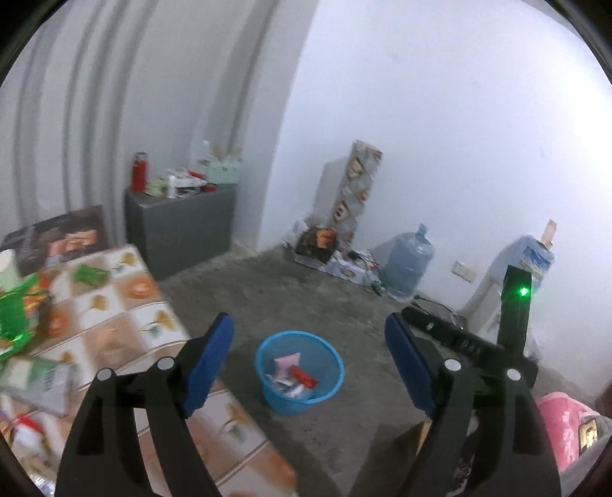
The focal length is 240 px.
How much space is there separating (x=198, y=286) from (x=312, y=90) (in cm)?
123.3

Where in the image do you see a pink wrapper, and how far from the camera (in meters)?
[288,360], 0.708 meters

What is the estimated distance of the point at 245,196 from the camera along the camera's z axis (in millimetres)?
1346

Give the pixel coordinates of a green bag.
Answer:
(17,317)

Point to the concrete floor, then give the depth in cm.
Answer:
(306, 302), 118.2 cm

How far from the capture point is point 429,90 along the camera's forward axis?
106.3 cm

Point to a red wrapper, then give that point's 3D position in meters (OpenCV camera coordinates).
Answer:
(304, 377), at (-0.005, 0.390, 0.696)

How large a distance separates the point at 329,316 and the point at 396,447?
2.292 ft

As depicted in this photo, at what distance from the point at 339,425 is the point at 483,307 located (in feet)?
4.00

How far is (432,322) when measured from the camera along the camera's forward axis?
0.610 feet

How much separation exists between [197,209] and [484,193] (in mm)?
1629

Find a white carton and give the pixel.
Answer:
(36, 382)

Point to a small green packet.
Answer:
[91, 276]

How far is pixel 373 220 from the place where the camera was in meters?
1.55

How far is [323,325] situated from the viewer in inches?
42.18

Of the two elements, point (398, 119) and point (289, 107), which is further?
point (398, 119)

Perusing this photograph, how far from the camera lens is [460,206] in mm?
1224

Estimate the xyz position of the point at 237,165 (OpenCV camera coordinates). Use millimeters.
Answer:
(-375, -498, 1176)

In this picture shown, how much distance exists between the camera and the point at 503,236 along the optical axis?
3.660 ft

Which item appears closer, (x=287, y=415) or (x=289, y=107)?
(x=287, y=415)

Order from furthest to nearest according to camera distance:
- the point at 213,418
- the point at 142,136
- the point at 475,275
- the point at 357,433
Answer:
the point at 475,275 > the point at 142,136 > the point at 357,433 > the point at 213,418

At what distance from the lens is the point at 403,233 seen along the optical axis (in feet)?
4.71

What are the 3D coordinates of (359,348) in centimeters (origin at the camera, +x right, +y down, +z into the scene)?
(23.8, 41.3, 98.6)
